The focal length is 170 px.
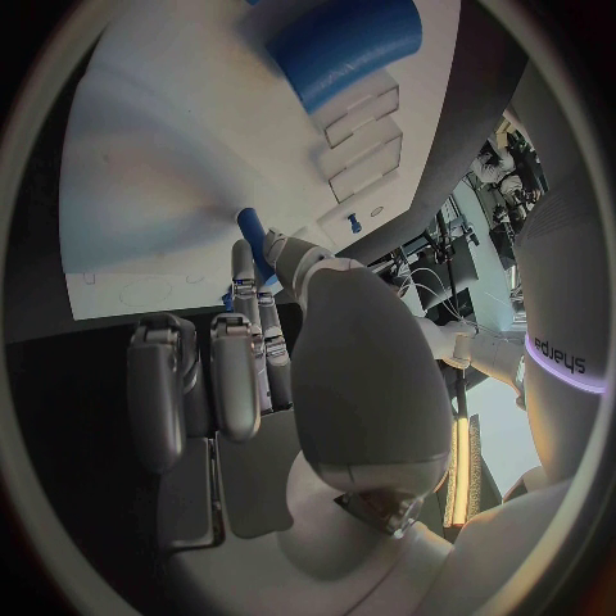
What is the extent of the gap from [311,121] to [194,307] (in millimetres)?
262

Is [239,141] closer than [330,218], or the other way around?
[239,141]

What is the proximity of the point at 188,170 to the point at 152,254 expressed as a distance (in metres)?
0.076

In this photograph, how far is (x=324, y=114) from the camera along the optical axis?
0.267 feet

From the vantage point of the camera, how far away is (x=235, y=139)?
7.7 cm

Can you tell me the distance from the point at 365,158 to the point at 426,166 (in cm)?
17.3

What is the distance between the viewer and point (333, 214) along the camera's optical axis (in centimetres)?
19.4

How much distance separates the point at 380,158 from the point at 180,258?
19.2cm

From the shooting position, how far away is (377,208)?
220 mm

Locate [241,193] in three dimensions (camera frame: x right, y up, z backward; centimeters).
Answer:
(-4.6, 7.0, -11.6)

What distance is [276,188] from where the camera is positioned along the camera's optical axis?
12.8 cm

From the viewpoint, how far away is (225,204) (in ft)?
0.386

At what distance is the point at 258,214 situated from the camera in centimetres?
14.8

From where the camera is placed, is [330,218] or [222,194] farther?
[330,218]

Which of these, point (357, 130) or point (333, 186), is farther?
point (333, 186)

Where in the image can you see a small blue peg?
(256, 238)

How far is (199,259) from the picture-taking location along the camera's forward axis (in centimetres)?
15.9

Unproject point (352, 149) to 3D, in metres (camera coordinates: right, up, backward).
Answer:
(0.035, 0.090, -0.101)
